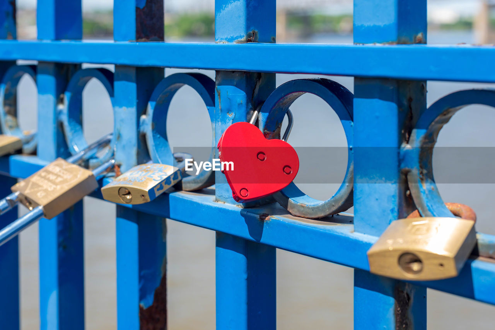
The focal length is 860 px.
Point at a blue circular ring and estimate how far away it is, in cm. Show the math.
Pixel: (272, 131)
Edges: (304, 79), (321, 216)
Size in the image = sqrt((321 - 304)**2 + (216 - 79)**2) = 138 px
Physical size ~ 9.2 cm
Depth = focal length * physical size / size in the image = 860 * 9.2 / 138 = 57.3 cm
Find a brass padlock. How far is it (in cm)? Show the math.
Pixel: (422, 249)
Edges: (368, 259), (475, 238)
Size in the image = sqrt((475 - 368)**2 + (259 - 238)**2) = 109 px
Physical size ~ 6.2 cm
Depth = focal length * physical size / size in the image = 860 * 6.2 / 109 = 48.9 cm
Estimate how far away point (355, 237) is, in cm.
54.0
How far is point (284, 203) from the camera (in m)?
0.59
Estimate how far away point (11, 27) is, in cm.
87.9
